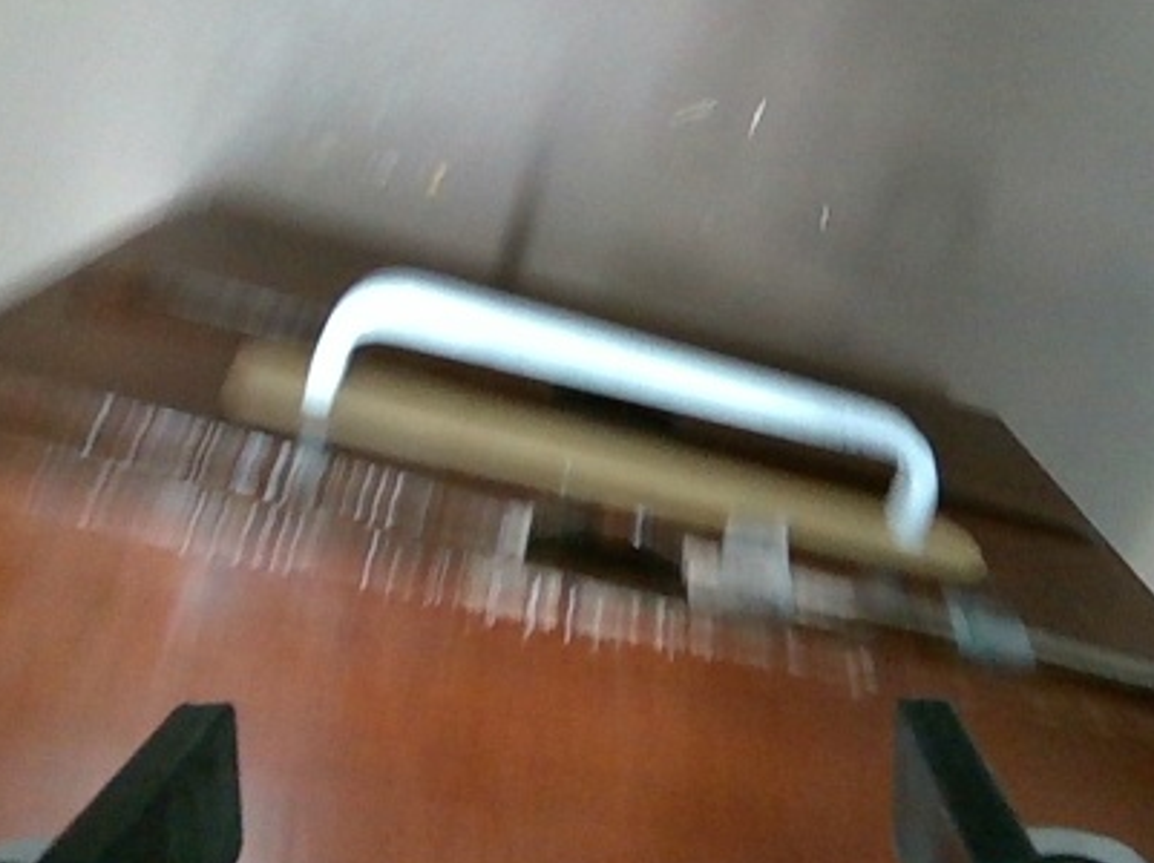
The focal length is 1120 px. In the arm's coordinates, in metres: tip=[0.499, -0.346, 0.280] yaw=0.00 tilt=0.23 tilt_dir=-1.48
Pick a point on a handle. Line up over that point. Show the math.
Handle: pixel (427, 312)
Where the gripper would land: (592, 238)
Gap right in the image ≈ -0.038 m
Gap up in the image ≈ 0.025 m, ignoring height (the point only appears below the landing spot because of the viewpoint)
Image right, in the arm's axes = (cos(yaw), sin(yaw)) = (cos(0.00), sin(0.00)) = (1.000, 0.000)
Image up, in the arm's axes = (-sin(yaw), cos(yaw)) = (0.000, 1.000)
Move = gap right × image right + gap up × image up = -0.038 × (1.000, 0.000) + 0.025 × (0.000, 1.000) = (-0.038, 0.025) m
Goal = tip + move = (0.499, -0.346) + (-0.038, 0.025) = (0.461, -0.321) m
Distance to move = √((-0.038)² + 0.025²) = 0.045 m
Lined up to begin with (within 0.02 m)? 0.045 ≥ 0.02, so no
